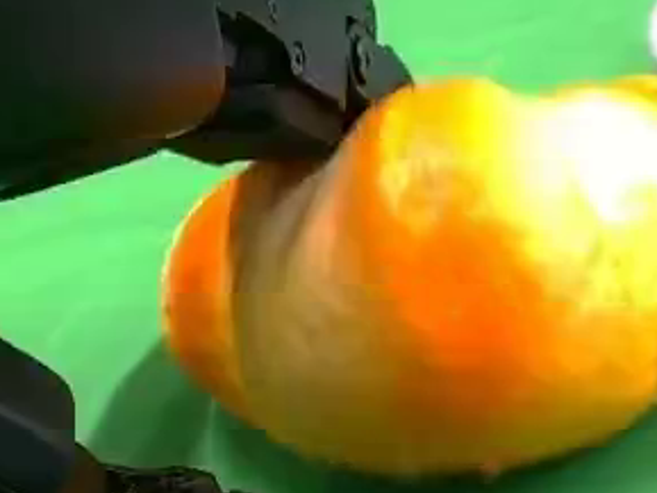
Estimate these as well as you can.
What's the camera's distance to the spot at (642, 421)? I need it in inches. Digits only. 5.4
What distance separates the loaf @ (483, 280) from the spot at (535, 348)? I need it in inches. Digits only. 0.4
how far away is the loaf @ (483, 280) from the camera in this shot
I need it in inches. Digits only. 4.4
